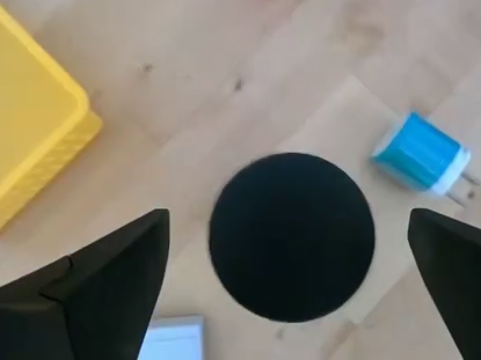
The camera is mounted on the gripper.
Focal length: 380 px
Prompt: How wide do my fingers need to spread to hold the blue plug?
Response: 0.036 m

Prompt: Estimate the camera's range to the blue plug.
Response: 0.175 m

